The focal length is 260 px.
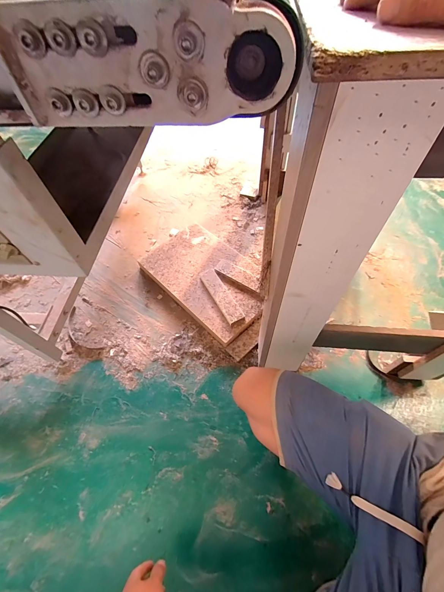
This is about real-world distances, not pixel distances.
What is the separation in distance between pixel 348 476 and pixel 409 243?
1.112m

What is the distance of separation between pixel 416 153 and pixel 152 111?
267 millimetres

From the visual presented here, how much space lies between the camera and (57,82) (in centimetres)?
22.1

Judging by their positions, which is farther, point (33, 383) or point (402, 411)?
point (33, 383)

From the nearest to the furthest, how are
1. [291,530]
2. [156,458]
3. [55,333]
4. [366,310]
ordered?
[291,530] < [156,458] < [55,333] < [366,310]

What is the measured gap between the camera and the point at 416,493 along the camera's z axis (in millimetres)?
406

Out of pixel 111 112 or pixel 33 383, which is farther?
pixel 33 383

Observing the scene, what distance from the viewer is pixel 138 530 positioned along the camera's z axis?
0.684m

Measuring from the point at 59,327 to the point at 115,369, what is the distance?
230 mm

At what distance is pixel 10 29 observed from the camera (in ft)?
0.644

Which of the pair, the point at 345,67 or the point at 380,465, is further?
the point at 380,465

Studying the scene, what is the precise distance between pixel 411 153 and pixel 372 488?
497 millimetres

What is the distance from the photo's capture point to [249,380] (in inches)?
21.95

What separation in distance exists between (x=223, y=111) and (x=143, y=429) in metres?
0.854

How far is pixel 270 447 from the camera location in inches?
21.14

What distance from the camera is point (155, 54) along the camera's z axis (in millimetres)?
197

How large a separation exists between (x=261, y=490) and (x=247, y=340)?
17.01 inches

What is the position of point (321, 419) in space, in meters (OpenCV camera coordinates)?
(0.187, 0.232, 0.499)

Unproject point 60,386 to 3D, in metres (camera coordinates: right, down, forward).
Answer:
(-0.549, 0.308, 0.899)

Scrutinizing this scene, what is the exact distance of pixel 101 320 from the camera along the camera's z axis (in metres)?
1.036

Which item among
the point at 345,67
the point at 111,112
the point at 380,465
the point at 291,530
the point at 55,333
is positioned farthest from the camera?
the point at 55,333

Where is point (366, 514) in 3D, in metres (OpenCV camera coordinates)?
(0.232, 0.350, 0.425)

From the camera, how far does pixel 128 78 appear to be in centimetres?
21.3
